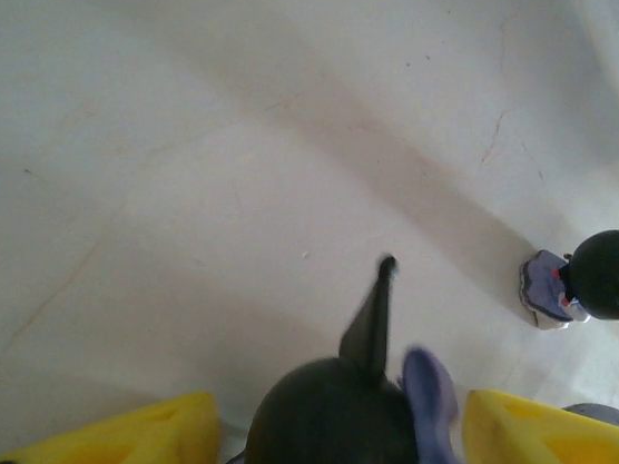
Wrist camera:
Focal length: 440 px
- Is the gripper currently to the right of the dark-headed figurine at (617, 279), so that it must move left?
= nope
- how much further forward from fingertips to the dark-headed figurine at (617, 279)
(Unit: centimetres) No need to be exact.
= 6
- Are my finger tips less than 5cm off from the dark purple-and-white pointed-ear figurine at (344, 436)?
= yep
